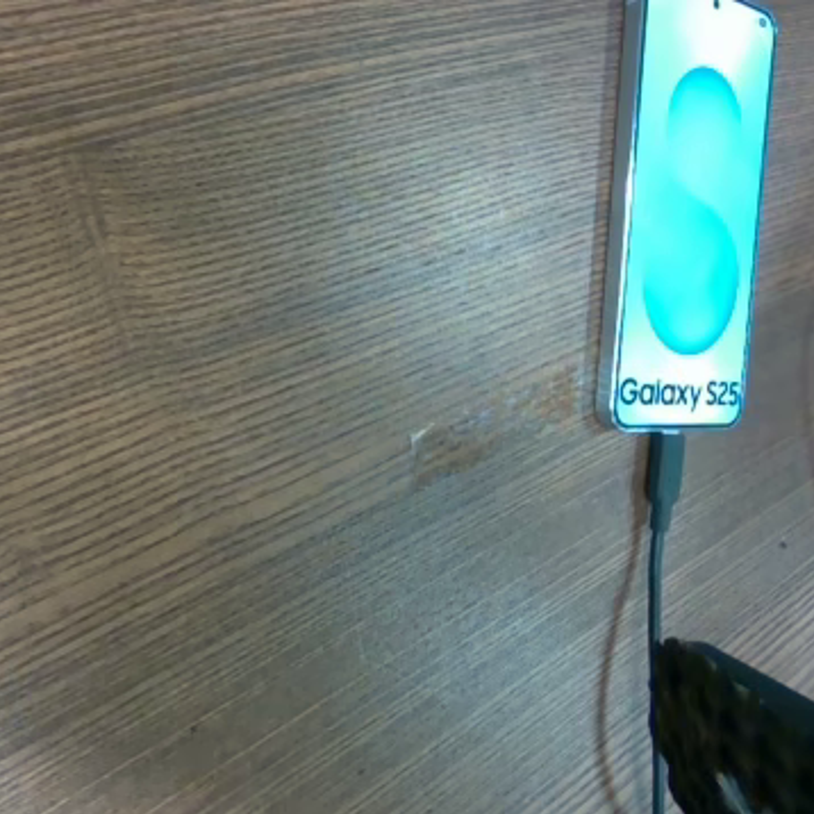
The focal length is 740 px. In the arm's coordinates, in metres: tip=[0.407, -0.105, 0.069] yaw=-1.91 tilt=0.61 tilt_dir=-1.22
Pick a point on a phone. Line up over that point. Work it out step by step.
Phone: at (699, 46)
Spot straight below the gripper: (147, 535)
Error right in the image ≈ 0.175 m
Error up in the image ≈ 0.140 m
Image right, in the arm's axes = (cos(yaw), sin(yaw)) = (cos(-1.91), sin(-1.91)) = (-0.333, -0.943)
Image up, in the arm's axes = (-sin(yaw), cos(yaw)) = (0.943, -0.333)
Move = error right × image right + error up × image up = 0.175 × (-0.333, -0.943) + 0.140 × (0.943, -0.333) = (0.074, -0.212) m
New position = tip + move = (0.407, -0.105) + (0.074, -0.212) = (0.481, -0.317) m
Length of the move = √(0.074² + (-0.212)²) = 0.225 m
Lined up already (within 0.02 m)? 0.225 ≥ 0.02, so no
